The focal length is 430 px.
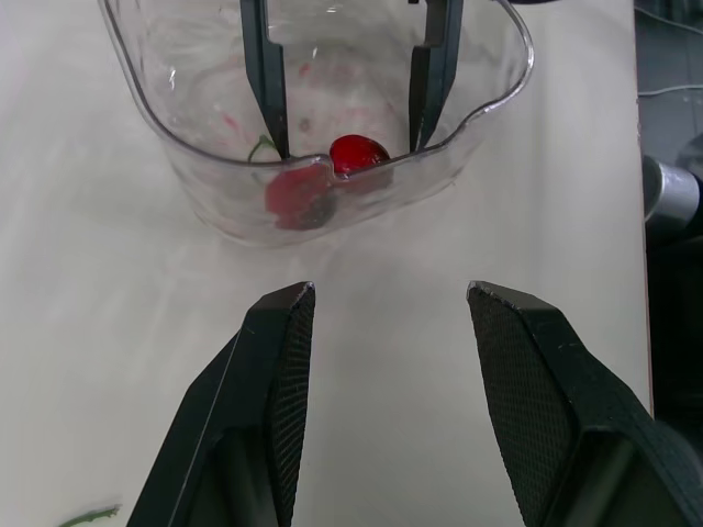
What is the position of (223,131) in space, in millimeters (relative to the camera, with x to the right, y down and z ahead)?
(-71, -71, 232)

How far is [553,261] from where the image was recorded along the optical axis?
222mm

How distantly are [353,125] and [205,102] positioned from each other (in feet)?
0.268

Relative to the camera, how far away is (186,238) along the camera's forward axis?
0.206m

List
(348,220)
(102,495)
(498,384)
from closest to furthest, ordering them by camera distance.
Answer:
(498,384) < (102,495) < (348,220)

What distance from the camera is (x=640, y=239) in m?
0.234

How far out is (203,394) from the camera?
0.064m

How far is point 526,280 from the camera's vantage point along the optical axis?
0.216m

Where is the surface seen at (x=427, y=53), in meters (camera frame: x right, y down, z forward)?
(0.030, -0.087, 0.177)

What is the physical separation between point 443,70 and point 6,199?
21.3 centimetres

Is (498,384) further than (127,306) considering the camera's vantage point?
No

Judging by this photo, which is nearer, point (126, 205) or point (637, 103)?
point (126, 205)

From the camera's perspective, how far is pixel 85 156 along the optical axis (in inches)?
8.51

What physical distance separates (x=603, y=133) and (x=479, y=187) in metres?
0.096

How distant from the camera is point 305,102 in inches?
9.65

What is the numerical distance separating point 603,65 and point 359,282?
0.230 metres

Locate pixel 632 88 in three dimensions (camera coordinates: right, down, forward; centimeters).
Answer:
(18.1, -11.5, 28.2)

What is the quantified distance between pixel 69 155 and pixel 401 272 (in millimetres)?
177

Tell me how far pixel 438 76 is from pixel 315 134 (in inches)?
3.18

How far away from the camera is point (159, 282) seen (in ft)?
0.650

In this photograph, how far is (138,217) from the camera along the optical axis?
207 mm

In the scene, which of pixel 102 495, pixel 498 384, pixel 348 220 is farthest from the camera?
pixel 348 220

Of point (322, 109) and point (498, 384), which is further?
point (322, 109)
